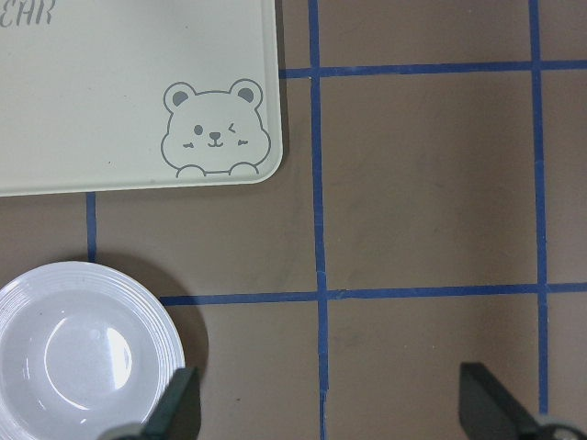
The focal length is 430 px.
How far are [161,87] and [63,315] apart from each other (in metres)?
0.26

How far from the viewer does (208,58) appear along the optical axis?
0.45 metres

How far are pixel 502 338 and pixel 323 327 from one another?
195 millimetres

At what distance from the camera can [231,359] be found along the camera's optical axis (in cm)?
46.6

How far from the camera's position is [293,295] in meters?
0.46

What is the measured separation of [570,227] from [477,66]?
0.659ft

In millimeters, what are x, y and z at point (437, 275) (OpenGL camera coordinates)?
(156, -60, -463)

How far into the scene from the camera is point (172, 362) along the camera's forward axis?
44.0 centimetres

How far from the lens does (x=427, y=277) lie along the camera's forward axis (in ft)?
1.52

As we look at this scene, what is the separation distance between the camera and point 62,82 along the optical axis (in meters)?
0.46

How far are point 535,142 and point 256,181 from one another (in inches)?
11.88

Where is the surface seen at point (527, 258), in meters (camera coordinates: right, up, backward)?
(0.254, -0.042, -0.462)

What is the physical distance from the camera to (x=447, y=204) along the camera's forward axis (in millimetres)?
460

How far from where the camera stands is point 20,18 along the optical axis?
17.83 inches

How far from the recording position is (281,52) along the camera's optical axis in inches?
17.91

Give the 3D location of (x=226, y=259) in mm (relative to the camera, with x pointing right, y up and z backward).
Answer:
(-72, -43, -462)

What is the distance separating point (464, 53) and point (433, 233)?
0.20 meters

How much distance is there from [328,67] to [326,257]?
204 mm
